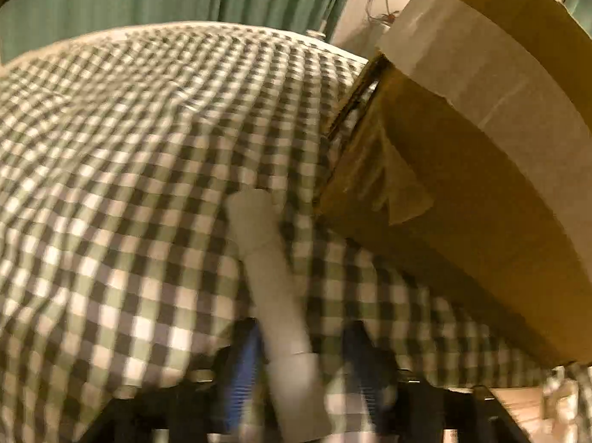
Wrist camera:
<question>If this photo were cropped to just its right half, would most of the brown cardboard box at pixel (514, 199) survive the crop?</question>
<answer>yes</answer>
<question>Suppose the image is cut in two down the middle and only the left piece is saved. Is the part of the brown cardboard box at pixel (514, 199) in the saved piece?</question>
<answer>no</answer>
